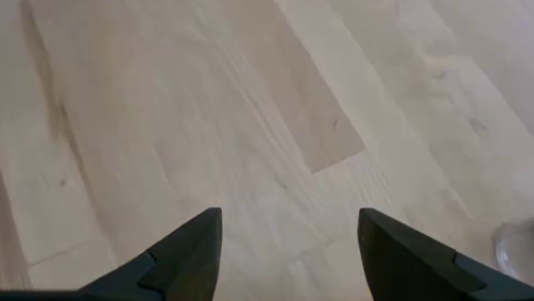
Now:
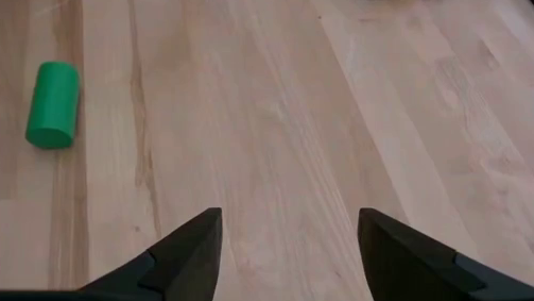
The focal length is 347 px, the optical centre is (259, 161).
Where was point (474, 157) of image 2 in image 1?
[409, 47]
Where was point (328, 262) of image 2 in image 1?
[272, 177]
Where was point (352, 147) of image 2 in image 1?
[283, 56]
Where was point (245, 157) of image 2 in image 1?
[169, 87]
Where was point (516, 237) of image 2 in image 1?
[457, 118]
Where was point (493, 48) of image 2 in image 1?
out of view
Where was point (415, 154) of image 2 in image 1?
[349, 53]
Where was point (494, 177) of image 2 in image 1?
[431, 63]
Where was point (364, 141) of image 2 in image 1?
[295, 49]
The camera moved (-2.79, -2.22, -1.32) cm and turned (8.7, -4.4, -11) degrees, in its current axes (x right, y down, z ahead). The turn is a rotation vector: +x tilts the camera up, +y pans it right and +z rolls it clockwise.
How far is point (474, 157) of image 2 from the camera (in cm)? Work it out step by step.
Match in image 1: (409, 47)
Lens distortion: small
Without the rotation = (409, 47) rotated by (-8.7, 4.4, 11) degrees = (451, 132)
Disparity in y = 132 - 157 = -25 px
Pixels from centre = 132 - 161 = -29 px
Depth = (focal length * move down - pixels from centre * move ahead) / disparity = (347 * (-2.22) - (-29) * (-1.32)) / (-25) = (-770.34 - 38.28) / (-25) = -808.62 / (-25) = 32.3 cm
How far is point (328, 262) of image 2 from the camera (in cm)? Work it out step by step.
Match in image 1: (272, 177)
Lens distortion: small
Without the rotation = (272, 177) rotated by (-8.7, 4.4, 11) degrees = (291, 235)
Disparity in x = 291 - 328 = -37 px
Pixels from centre = 291 - 259 = 32 px
Depth = (focal length * move right - pixels from centre * move ahead) / disparity = (347 * (-2.79) - 32 * (-1.32)) / (-37) = (-968.13 - (-42.24)) / (-37) = -925.89 / (-37) = 25.0 cm
